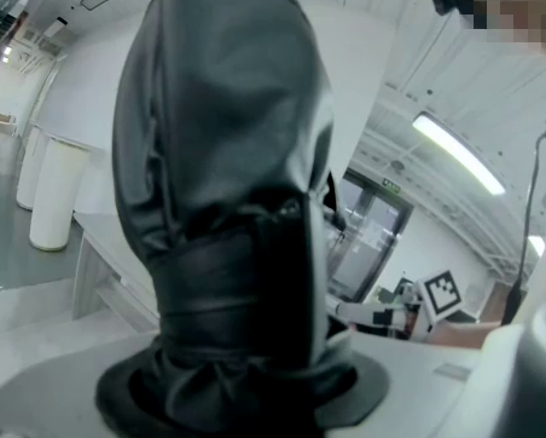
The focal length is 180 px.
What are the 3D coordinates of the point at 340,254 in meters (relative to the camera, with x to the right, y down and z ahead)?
(1.365, 0.699, 3.635)

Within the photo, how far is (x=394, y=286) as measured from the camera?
3357mm

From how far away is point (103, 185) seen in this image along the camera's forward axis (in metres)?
1.064

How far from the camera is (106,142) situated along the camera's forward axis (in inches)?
42.59

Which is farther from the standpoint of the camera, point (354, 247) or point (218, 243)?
point (354, 247)

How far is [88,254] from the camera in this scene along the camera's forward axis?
651 millimetres

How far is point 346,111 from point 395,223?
3.432 m

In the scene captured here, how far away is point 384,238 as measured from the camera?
356.4 cm

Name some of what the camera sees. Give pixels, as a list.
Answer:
- umbrella (222, 171)

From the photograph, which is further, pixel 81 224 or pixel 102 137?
pixel 102 137

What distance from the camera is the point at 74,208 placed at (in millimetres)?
1089

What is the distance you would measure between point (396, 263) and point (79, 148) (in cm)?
471.1

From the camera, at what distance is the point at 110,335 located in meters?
0.724

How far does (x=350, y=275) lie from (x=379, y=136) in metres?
2.577

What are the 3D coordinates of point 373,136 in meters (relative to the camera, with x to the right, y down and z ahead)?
(1.431, -1.157, 2.393)

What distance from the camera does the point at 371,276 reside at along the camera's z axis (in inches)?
139.32

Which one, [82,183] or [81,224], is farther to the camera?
[82,183]

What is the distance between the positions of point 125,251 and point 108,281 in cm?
53.3
